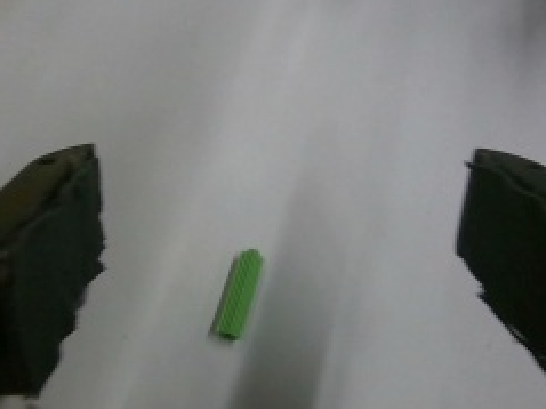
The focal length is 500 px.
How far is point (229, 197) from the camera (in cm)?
15.5
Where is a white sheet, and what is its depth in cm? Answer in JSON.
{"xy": [346, 58], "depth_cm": 19.3}
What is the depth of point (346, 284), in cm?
14.6
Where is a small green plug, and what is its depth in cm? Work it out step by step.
Position in the image: (238, 295)
Edge pixels: (224, 339), (254, 251)
Apparent size = sqrt((254 - 224)**2 + (339 - 251)**2) = 93 px
Physical size ~ 2.5 cm
Depth = focal length * physical size / apparent size = 500 * 2.5 / 93 = 13.4 cm
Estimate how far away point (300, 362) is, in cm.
13.2
